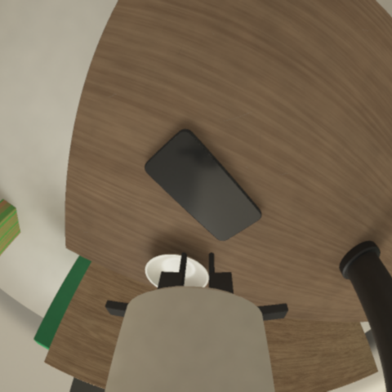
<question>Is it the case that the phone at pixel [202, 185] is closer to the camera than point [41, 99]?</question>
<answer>Yes.</answer>
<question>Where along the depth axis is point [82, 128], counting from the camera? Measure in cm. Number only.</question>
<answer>22.2</answer>
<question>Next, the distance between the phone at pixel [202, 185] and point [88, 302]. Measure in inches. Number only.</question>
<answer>21.2</answer>
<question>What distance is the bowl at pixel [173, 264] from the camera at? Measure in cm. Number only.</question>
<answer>31.8</answer>
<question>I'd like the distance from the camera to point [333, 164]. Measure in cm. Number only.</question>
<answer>21.7</answer>
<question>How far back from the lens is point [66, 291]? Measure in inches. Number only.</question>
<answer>44.9</answer>
